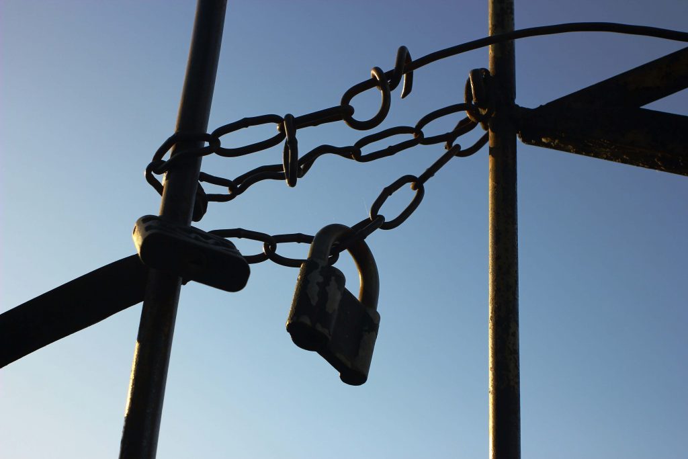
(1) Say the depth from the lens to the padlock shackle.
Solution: 654 millimeters
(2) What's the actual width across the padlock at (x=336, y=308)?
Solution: 47 millimeters
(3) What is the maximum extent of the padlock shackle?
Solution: 50 millimeters
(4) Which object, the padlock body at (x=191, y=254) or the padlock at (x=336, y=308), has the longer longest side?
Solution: The padlock
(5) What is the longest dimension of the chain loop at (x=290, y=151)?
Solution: 38 millimeters
